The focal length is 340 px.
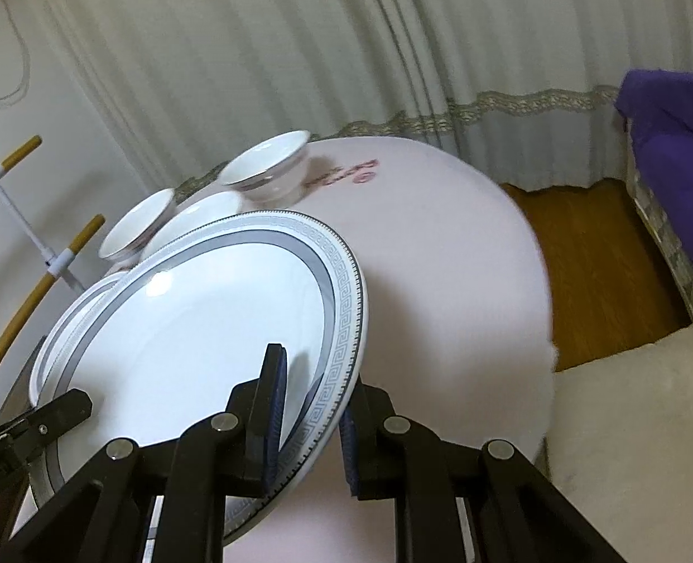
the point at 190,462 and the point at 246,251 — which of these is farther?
the point at 246,251

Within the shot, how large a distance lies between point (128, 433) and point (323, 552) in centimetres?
12.0

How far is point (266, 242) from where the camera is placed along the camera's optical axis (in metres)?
0.175

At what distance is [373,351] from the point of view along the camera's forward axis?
21.6 cm

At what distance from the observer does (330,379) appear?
10.2 centimetres

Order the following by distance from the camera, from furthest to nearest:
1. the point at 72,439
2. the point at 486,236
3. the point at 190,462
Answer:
the point at 486,236 > the point at 72,439 > the point at 190,462

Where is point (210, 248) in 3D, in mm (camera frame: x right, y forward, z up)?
(-81, 195, 20)

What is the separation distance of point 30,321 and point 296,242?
1655 millimetres

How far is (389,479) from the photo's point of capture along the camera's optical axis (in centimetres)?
6.8

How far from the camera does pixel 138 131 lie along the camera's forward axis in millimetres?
1331

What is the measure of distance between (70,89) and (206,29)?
3.238 feet

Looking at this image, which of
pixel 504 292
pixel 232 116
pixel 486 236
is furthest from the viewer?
pixel 232 116

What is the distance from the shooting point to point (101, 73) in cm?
106.5

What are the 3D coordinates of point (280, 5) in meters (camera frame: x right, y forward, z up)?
(-0.189, 0.852, 0.912)

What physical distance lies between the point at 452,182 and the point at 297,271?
0.221 m

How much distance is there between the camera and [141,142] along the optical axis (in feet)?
4.528

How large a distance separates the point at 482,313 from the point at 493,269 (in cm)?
3.9

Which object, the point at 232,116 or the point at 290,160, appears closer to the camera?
the point at 290,160

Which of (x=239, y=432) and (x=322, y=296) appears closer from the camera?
(x=239, y=432)

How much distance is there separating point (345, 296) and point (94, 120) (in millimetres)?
2031

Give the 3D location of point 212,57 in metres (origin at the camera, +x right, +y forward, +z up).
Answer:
(-0.490, 1.034, 0.857)

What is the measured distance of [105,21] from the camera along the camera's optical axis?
2.862 feet

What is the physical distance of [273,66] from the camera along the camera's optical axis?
1050 millimetres
